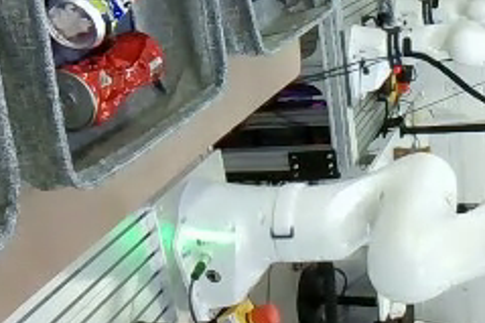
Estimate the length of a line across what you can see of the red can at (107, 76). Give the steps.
Real size ≈ 4.5 cm
Edges: (95, 55), (122, 103)
Apparent size = √((122 − 95)² + (103 − 55)²) = 55 px
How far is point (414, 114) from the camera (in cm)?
326.2
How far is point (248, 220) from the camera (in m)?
1.024
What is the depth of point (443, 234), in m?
0.926
